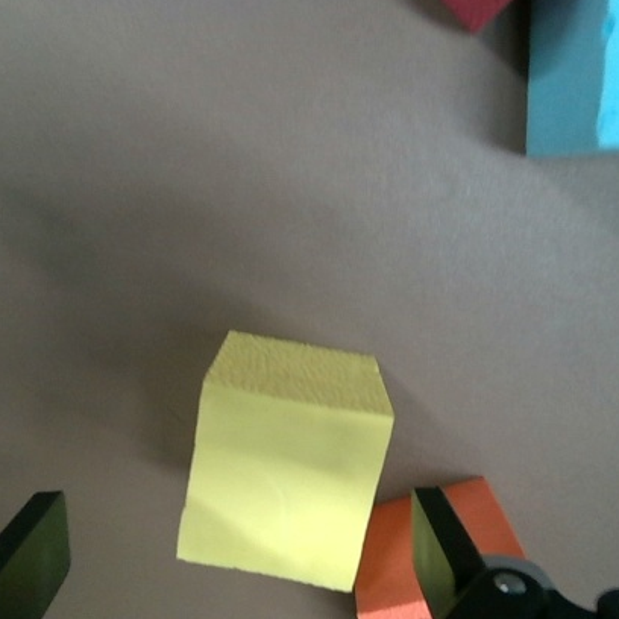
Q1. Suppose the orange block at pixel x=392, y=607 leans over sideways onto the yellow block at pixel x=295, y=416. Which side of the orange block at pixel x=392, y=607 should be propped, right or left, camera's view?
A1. left

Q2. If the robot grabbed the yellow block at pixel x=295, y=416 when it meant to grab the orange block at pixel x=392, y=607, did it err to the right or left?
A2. left

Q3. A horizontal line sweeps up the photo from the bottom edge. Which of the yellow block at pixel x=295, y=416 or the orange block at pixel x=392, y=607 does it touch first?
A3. the orange block

